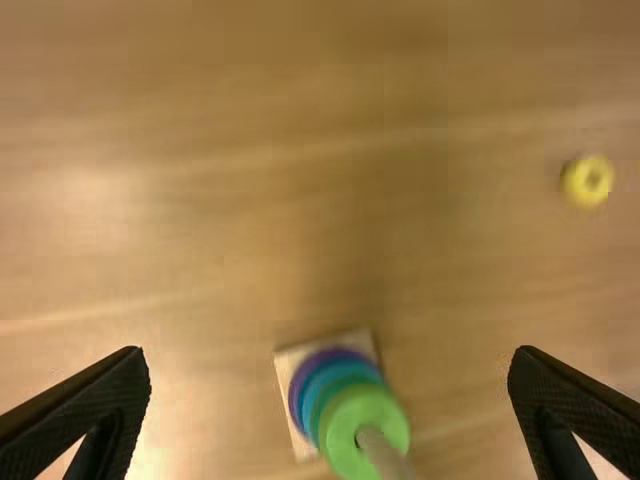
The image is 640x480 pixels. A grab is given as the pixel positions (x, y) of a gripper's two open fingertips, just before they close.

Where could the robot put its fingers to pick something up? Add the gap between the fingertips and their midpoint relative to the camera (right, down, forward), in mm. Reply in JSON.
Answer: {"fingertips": [[568, 153], [593, 214]], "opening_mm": 69, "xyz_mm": [275, -58, 413]}

